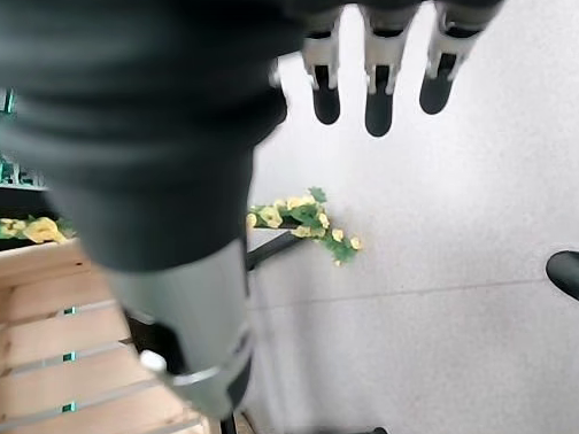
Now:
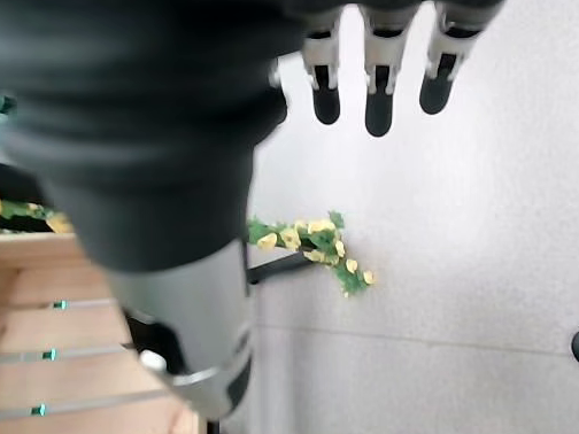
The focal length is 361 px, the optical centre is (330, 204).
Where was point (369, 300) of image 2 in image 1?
[359, 264]
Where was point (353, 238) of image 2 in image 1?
[336, 209]
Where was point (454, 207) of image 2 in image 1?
[424, 161]
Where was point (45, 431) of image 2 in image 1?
[64, 428]
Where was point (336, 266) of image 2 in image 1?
[323, 238]
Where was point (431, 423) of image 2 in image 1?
[431, 364]
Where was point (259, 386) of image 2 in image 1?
[268, 364]
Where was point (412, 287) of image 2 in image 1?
[397, 244]
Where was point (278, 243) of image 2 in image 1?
[259, 224]
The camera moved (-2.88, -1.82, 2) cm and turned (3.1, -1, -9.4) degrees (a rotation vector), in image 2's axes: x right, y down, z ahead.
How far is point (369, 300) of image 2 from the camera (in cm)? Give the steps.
Same point in image 1: (359, 264)
Lens distortion: small
Without the rotation = (359, 264) rotated by (-3.1, 1, 9.4) degrees = (354, 289)
Shift in x = 354 - 369 = -15 px
Pixels from centre = 354 - 330 = 24 px
Depth = (focal length * move right - pixels from centre * move ahead) / shift = (361 * (-2.88) - 24 * 2) / (-15) = (-1039.68 - 48) / (-15) = -1087.68 / (-15) = 72.5 cm
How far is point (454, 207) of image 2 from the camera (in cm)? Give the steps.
Same point in image 1: (424, 161)
Lens distortion: small
Without the rotation = (424, 161) rotated by (-3.1, 1, 9.4) degrees = (435, 197)
Shift in x = 435 - 454 = -19 px
Pixels from centre = 435 - 330 = 105 px
Depth = (focal length * move right - pixels from centre * move ahead) / shift = (361 * (-2.88) - 105 * 2) / (-19) = (-1039.68 - 210) / (-19) = -1249.68 / (-19) = 65.8 cm
